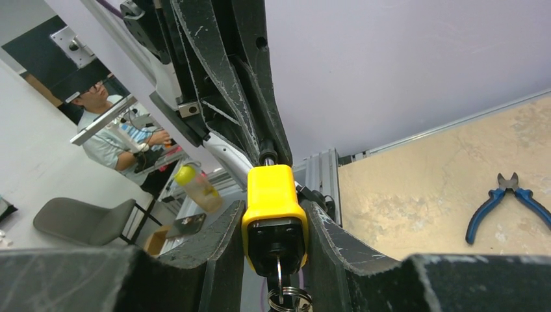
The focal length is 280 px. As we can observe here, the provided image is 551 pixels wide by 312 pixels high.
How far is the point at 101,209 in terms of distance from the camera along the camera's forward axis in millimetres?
2347

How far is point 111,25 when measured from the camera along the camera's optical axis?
61.1 cm

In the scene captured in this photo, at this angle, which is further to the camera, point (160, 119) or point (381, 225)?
point (160, 119)

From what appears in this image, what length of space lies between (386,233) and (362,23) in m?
0.431

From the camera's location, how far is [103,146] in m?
1.430

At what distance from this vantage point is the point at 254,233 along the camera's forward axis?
114mm

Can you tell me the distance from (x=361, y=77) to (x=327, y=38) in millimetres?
123

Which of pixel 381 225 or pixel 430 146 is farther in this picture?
pixel 430 146

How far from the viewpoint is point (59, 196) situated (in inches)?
86.91

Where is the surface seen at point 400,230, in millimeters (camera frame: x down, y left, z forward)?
(134, -228, 534)

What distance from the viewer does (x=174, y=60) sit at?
7.74 inches

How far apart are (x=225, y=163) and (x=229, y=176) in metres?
0.427

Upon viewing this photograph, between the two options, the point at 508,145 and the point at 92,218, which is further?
the point at 92,218

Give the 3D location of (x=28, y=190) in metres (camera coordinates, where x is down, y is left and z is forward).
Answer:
(0.222, 1.851, 2.043)

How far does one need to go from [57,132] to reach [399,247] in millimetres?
2846

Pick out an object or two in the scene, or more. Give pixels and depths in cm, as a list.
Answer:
- key (279, 273): 11.2 cm

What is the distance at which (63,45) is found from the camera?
0.923 metres

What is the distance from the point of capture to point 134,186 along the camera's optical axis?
2800 millimetres
